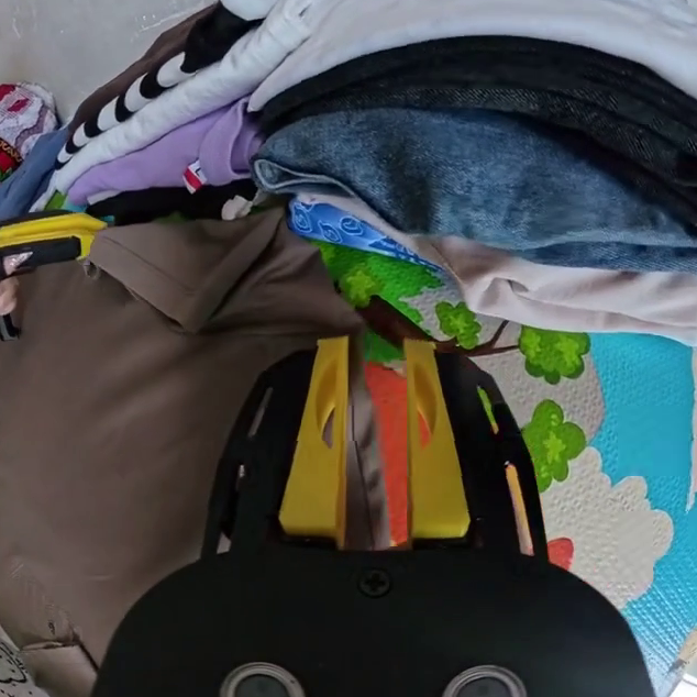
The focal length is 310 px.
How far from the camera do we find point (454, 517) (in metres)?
0.059

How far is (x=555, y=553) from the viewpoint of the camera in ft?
0.524

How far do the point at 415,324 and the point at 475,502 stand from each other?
188 millimetres

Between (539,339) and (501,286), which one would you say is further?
(539,339)

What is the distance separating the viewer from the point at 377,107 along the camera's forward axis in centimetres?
13.6

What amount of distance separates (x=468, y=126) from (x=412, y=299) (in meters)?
0.143

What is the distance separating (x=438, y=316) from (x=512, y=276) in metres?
0.090

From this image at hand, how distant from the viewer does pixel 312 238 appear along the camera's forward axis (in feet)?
0.911

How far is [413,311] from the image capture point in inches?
9.64

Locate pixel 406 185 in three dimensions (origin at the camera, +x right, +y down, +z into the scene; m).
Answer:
(0.026, -0.077, 0.132)

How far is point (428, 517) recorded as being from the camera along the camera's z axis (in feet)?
0.198

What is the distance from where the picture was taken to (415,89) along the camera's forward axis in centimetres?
11.9

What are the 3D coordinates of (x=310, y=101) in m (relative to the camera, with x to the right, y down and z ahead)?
(-0.027, -0.153, 0.157)

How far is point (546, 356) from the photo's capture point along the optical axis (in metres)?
0.214

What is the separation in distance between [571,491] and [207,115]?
43.2 cm

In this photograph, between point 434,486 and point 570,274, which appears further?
point 570,274

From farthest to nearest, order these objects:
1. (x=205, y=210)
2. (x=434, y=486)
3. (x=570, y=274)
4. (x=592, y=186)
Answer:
(x=205, y=210) → (x=570, y=274) → (x=592, y=186) → (x=434, y=486)

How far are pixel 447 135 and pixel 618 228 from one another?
95 mm

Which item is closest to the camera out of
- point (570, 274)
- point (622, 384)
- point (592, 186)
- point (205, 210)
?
point (592, 186)

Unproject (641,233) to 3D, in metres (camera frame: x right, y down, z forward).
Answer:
(0.144, -0.057, 0.103)

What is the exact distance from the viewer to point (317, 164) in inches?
5.83

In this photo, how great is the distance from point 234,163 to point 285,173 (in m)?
0.070

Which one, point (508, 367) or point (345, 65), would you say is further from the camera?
point (508, 367)
